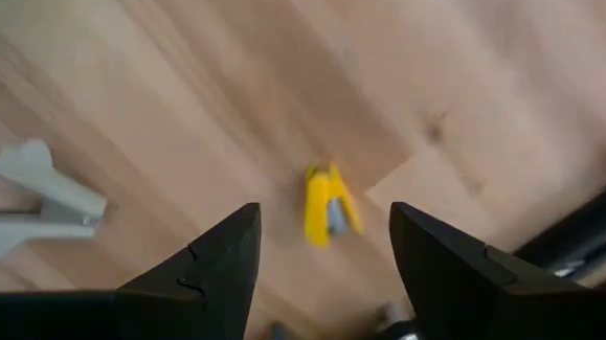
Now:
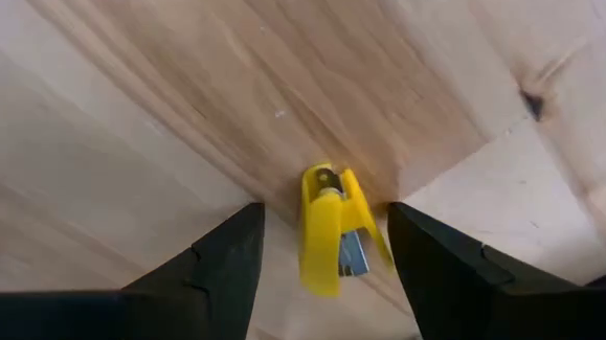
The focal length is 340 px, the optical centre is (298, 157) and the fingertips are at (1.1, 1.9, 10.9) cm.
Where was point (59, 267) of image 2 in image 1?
[153, 226]
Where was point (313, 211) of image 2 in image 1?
[310, 187]
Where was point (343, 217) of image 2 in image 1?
[329, 191]
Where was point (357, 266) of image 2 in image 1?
[338, 225]
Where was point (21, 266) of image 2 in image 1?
[130, 227]
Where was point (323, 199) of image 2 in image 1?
[319, 180]
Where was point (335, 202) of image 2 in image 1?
[324, 180]
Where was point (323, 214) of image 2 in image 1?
[316, 189]
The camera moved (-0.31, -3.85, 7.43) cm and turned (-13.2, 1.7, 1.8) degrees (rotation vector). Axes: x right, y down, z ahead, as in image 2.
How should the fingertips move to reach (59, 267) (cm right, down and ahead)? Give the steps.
Match in image 1: (153, 226)
Lens distortion: small
Corrected for the turn = (153, 226) rotated by (13.2, -1.7, -1.8) degrees = (145, 152)
Disparity in y = 152 - 267 = -115 px
Pixels from centre = 152 - 157 = -5 px
Depth = (focal length · move down - pixels from centre · move ahead) / disparity = (340 · (-3.85) - (-5) · 7.43) / (-115) = (-1309 - (-37.15)) / (-115) = -1271.85 / (-115) = 11.1 cm
Right of the camera ≈ -8.0 cm
Down from the camera ≈ 3.6 cm
Offset = (right, down, depth) - fingertips = (-8.0, 3.6, 11.1) - (1.1, 1.9, 10.9) = (-9.1, 1.7, 0.2) cm
Between the fingers? no
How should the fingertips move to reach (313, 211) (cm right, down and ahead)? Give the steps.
Match in image 1: (310, 187)
Lens distortion: small
Corrected for the turn = (310, 187) rotated by (13.2, -1.7, -1.8) degrees = (300, 108)
Disparity in y = 108 - 211 = -103 px
Pixels from centre = 108 - 157 = -49 px
Depth = (focal length · move down - pixels from centre · move ahead) / disparity = (340 · (-3.85) - (-49) · 7.43) / (-103) = (-1309 - (-364.07)) / (-103) = -944.93 / (-103) = 9.2 cm
Right of the camera = (x - centre x) · depth / focal length = (313 - 298) · 9.2 / 340 = 0.4 cm
Down from the camera = (y - centre y) · depth / focal length = (211 - 157) · 9.2 / 340 = 1.5 cm
Offset = (right, down, depth) - fingertips = (0.4, 1.5, 9.2) - (1.1, 1.9, 10.9) = (-0.7, -0.4, -1.7) cm
Between the fingers? yes
